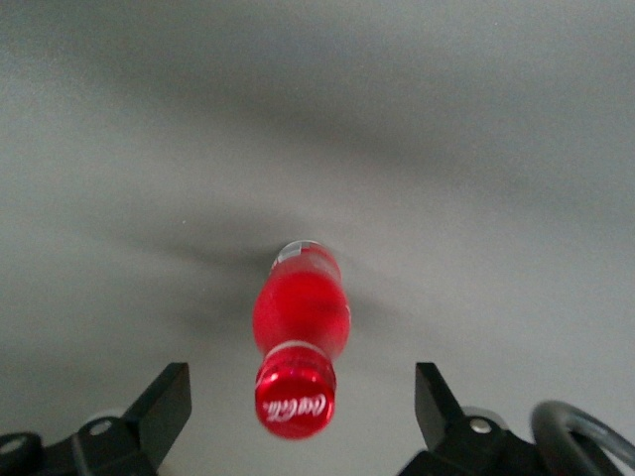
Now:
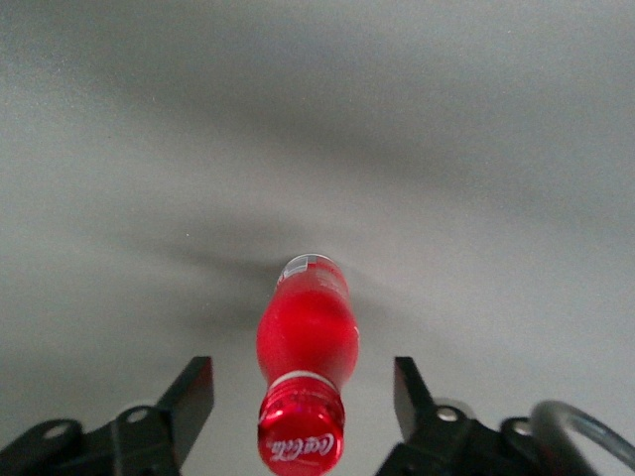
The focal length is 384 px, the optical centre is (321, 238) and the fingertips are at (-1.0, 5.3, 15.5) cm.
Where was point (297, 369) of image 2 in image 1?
[292, 339]
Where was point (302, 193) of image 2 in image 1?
[295, 181]
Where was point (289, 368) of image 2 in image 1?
[283, 339]
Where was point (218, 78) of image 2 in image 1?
[213, 68]
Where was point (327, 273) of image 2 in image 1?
[321, 257]
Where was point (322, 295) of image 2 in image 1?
[315, 275]
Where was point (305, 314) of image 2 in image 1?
[298, 292]
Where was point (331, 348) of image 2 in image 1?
[324, 323]
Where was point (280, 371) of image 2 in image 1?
[275, 341]
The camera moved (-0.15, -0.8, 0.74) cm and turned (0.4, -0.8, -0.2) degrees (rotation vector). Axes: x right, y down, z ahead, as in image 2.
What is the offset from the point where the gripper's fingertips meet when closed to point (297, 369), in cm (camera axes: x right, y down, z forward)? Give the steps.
Match in image 1: (292, 339)
Lens distortion: small
With the camera's turn undone = (292, 339) rotated by (-0.4, 0.8, 0.2) degrees = (297, 342)
Parallax in y = 342 - 369 = -27 px
Pixels from centre = 342 - 238 = 104 px
Depth = (focal length × move down - pixels from centre × move ahead) / parallax = (384 × (-0.8) - 104 × 0.74) / (-27) = (-307.2 - 76.96) / (-27) = -384.16 / (-27) = 14.2 cm
Right of the camera = (x - centre x) × depth / focal length = (297 - 321) × 14.2 / 384 = -0.9 cm
Down from the camera = (y - centre y) × depth / focal length = (369 - 238) × 14.2 / 384 = 4.8 cm
From the fingertips = (right, down, depth) - fingertips = (-0.9, 4.8, 14.2) - (-1.0, 5.3, 15.5) = (0.1, -0.5, -1.3) cm
Between the fingers? yes
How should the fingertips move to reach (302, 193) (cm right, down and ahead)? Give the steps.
Match in image 1: (295, 181)
Lens distortion: small
With the camera's turn undone = (295, 181) rotated by (-0.4, 0.8, 0.2) degrees = (301, 184)
Parallax in y = 184 - 193 = -9 px, too small to triangulate
Estimated depth ≈ 28.0 cm
Right of the camera = (x - centre x) × depth / focal length = (302 - 321) × 28.0 / 384 = -1.4 cm
Down from the camera = (y - centre y) × depth / focal length = (193 - 238) × 28.0 / 384 = -3.3 cm
From the fingertips = (right, down, depth) - fingertips = (-1.4, -3.3, 28.0) - (-1.0, 5.3, 15.5) = (-0.4, -8.6, 12.5) cm
Between the fingers? no
